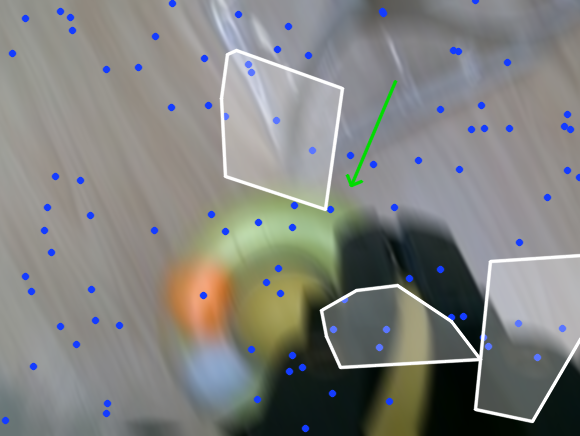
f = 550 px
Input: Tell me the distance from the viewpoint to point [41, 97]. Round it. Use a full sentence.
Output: The image puts point [41, 97] at a depth of 33cm.
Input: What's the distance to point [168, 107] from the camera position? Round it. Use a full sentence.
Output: The depth of point [168, 107] is 34cm.
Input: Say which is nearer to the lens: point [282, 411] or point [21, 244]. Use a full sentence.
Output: Of point [282, 411] and point [21, 244], the shallower in depth is point [282, 411].
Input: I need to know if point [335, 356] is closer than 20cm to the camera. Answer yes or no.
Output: yes
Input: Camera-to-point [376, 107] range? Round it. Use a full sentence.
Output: The depth of point [376, 107] is 35cm.
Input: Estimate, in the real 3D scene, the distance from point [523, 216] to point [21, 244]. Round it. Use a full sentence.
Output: A straight line from point [523, 216] to point [21, 244] would be 31cm long.
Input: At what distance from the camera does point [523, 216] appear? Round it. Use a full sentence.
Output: The camera sees point [523, 216] at a depth of 35cm.
